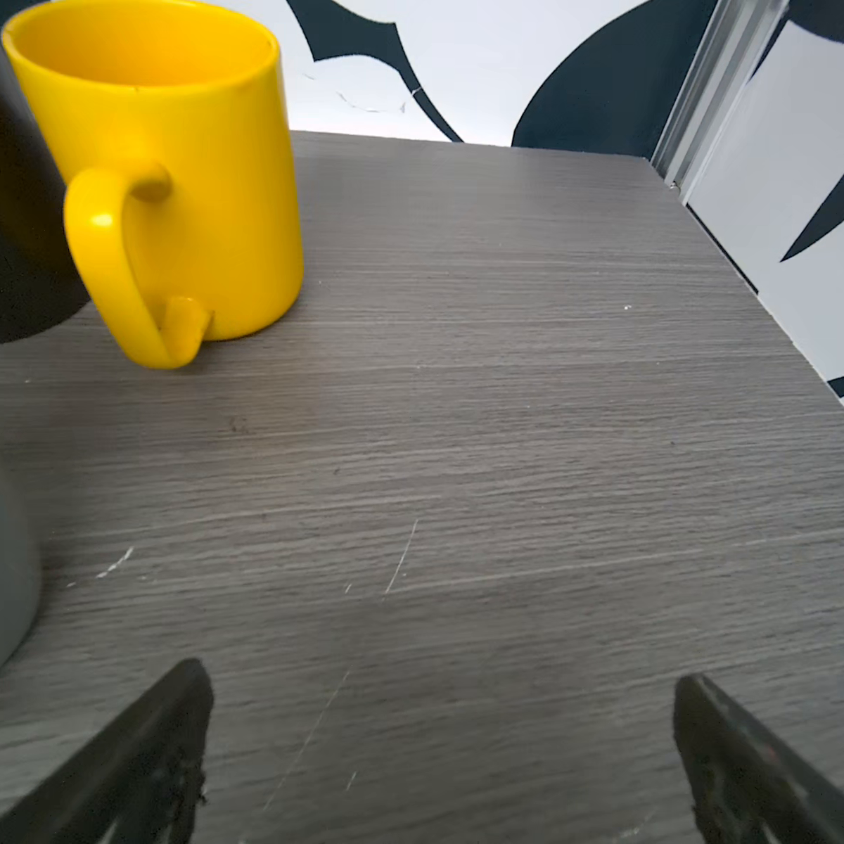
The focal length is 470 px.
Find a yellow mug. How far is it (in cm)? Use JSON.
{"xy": [207, 283], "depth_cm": 18.4}
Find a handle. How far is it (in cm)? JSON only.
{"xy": [164, 347], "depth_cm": 16.2}
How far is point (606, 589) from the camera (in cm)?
17.2
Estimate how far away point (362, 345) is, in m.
0.228
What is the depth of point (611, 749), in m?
0.142
